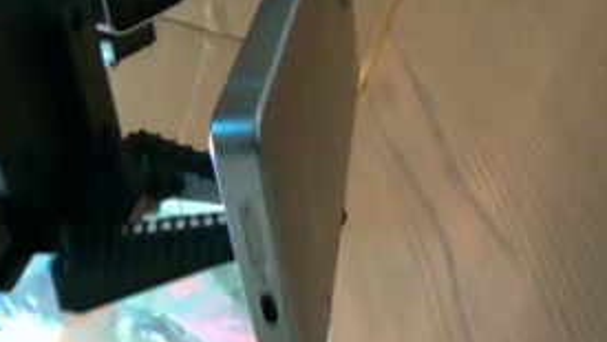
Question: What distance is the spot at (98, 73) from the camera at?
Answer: 22.5 centimetres from the camera.

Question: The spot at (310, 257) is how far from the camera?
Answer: 14.7 centimetres from the camera.

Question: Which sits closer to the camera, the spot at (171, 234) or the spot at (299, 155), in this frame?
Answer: The spot at (299, 155) is in front.

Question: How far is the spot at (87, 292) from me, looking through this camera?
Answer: Estimated at 19.6 centimetres.

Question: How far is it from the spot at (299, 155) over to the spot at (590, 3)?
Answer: I'd say 31.4 centimetres.

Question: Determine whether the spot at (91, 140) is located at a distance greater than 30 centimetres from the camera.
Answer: No.

